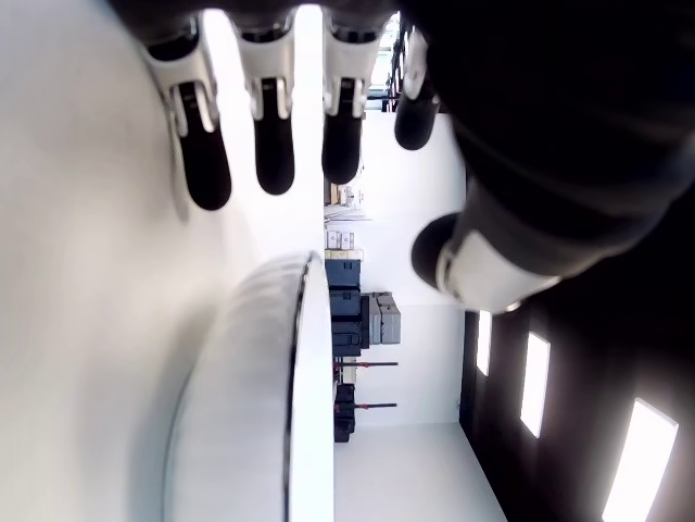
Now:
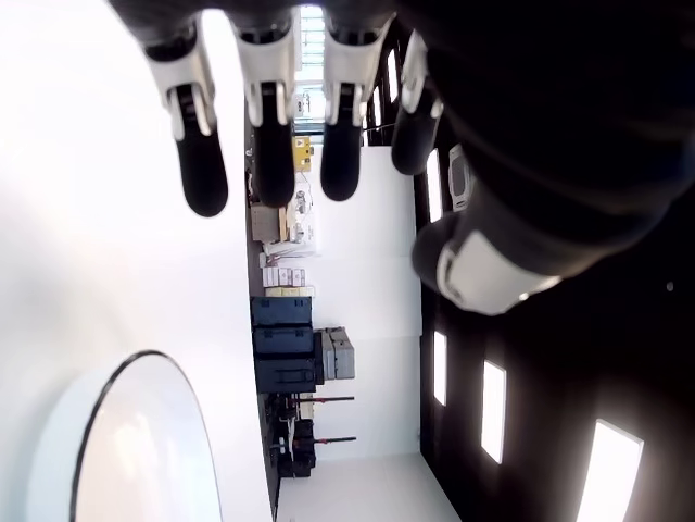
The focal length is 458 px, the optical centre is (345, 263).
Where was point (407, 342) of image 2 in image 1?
[453, 309]
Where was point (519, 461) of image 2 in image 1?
[557, 436]
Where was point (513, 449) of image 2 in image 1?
[551, 424]
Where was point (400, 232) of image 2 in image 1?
[450, 199]
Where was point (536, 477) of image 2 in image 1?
[572, 454]
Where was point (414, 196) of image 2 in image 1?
[465, 164]
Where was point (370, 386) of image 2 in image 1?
[415, 352]
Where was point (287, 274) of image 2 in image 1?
[336, 237]
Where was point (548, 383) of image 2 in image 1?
[591, 358]
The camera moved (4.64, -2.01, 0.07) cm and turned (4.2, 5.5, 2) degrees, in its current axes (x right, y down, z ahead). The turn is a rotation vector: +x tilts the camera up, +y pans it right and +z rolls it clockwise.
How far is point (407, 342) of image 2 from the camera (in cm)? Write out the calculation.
In image 1: (453, 309)
Lens distortion: small
Without the rotation = (453, 309) rotated by (-4.2, -5.5, -2) degrees = (410, 339)
Parallax in x = 410 − 407 = 3 px, too small to triangulate
Estimated depth ≈ 459.7 cm
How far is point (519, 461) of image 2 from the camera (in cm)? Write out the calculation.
In image 1: (557, 436)
Lens distortion: too large to triangulate
Estimated depth ≈ 290.3 cm
